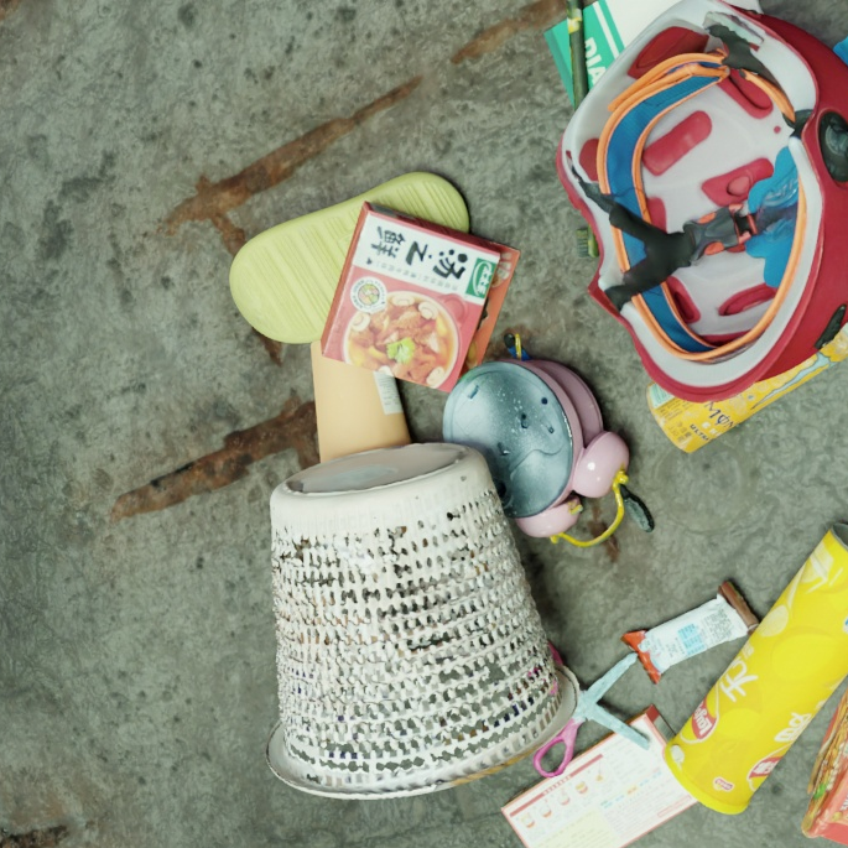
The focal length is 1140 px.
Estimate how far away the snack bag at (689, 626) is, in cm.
84.3
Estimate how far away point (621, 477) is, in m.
0.86
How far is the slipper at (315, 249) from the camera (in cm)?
88.6
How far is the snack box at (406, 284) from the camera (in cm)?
84.4
